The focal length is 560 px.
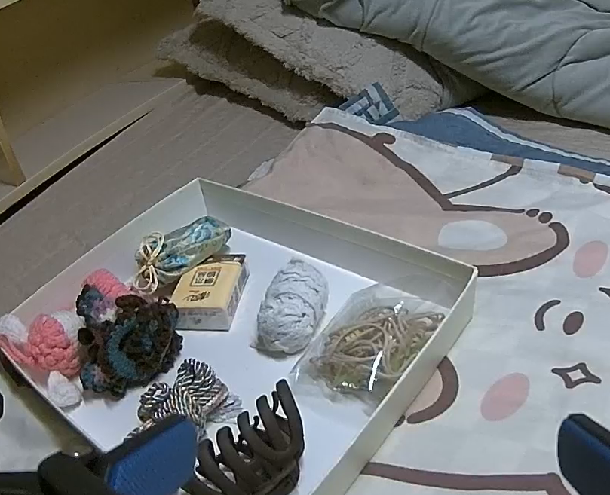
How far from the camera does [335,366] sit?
0.393 metres

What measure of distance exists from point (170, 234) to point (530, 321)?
33.9cm

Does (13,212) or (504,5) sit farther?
(13,212)

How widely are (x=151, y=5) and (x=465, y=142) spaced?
82.9cm

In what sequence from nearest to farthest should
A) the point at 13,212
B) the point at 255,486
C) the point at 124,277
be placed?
the point at 255,486
the point at 124,277
the point at 13,212

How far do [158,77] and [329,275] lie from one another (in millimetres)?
683

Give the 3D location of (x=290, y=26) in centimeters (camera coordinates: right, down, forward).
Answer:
(-2.8, -32.3, 78.4)

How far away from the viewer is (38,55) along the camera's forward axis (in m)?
0.938

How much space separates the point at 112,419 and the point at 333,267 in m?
0.235

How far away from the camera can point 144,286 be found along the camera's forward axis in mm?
481

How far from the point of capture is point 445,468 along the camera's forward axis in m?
0.329

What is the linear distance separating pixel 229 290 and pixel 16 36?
2.500ft

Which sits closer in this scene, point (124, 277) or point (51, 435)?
point (51, 435)

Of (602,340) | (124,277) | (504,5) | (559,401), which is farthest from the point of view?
(504,5)

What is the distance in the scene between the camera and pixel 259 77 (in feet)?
2.791

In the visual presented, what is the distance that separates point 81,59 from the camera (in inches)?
40.19

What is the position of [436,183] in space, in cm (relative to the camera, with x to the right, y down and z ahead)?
(14.1, -7.0, 59.4)

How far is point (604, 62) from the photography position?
2.100 feet

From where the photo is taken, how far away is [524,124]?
2.349 feet

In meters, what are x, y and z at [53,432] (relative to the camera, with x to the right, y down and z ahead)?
(-0.204, 0.141, 0.399)

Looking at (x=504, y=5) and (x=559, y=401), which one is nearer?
(x=559, y=401)

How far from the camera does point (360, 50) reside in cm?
76.1

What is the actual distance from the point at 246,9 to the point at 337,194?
390 millimetres
